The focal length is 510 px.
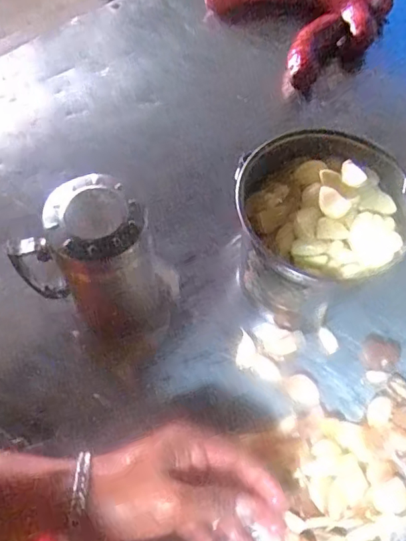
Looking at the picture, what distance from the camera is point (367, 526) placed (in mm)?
402

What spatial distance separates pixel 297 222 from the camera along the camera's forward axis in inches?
15.45

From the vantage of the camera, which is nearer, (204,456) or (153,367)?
(204,456)

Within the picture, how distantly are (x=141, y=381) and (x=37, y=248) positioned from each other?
151 millimetres

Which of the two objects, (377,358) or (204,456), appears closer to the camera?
(204,456)

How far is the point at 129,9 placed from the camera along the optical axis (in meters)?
0.666

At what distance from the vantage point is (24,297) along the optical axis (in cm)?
47.9

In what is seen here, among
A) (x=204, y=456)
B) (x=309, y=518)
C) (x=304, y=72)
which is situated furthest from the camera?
(x=304, y=72)

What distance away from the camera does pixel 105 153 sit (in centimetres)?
57.3

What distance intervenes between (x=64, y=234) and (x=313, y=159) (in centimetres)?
20.1

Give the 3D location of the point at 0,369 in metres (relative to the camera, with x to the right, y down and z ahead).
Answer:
(-0.183, 0.089, 0.465)

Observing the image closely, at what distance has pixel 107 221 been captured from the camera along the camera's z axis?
0.361m

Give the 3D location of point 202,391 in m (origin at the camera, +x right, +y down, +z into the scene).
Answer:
(-0.001, 0.106, 0.454)

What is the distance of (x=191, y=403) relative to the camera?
0.449 metres

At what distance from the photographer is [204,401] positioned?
44.9cm

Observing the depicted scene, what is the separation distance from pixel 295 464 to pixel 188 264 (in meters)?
0.204

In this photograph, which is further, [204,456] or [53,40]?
[53,40]

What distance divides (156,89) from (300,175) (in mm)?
281

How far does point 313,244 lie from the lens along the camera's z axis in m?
0.393

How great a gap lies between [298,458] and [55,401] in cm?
21.3

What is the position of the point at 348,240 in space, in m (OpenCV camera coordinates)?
(0.112, -0.023, 0.396)

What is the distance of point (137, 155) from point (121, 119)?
5.6 centimetres

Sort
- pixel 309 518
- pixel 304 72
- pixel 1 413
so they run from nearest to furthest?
pixel 309 518, pixel 1 413, pixel 304 72
